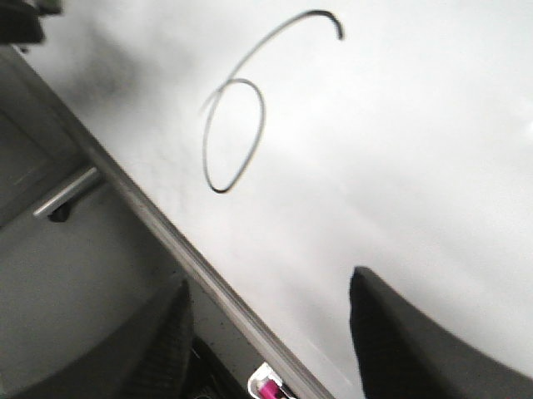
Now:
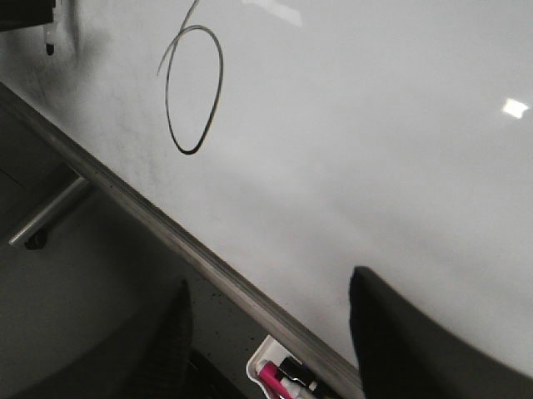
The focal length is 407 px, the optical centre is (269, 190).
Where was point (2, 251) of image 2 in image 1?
[27, 221]
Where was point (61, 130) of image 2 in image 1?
[101, 144]
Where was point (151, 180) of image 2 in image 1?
[181, 208]
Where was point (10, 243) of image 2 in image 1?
[35, 214]
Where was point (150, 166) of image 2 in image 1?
[181, 195]
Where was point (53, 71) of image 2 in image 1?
[100, 88]
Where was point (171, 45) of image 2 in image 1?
[217, 91]
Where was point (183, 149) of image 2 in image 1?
[215, 187]
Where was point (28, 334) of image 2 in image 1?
[42, 303]
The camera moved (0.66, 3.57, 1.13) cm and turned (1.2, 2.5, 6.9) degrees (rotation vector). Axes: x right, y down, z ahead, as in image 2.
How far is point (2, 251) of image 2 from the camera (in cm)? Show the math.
Same point in image 1: (27, 221)
Lens distortion: small
Without the rotation = (27, 221) rotated by (-1.2, -2.5, -6.9) degrees = (8, 261)
Disparity in y = 261 - 251 = 10 px
Pixels from centre = 261 - 190 = 71 px
Depth = (focal length * move down - pixels from centre * move ahead) / disparity = (407 * 3.57 - 71 * 1.13) / 10 = (1452.99 - 80.23) / 10 = 1372.76 / 10 = 137.3 cm
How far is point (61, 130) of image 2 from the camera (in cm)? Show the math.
Same point in image 1: (101, 144)
Lens distortion: small
Without the rotation = (101, 144) rotated by (-1.2, -2.5, -6.9) degrees = (76, 174)
Disparity in y = 174 - 130 = 44 px
Pixels from centre = 174 - 190 = -16 px
Depth = (focal length * move down - pixels from centre * move ahead) / disparity = (407 * 3.57 - (-16) * 1.13) / 44 = (1452.99 - (-18.08)) / 44 = 1471.07 / 44 = 33.4 cm
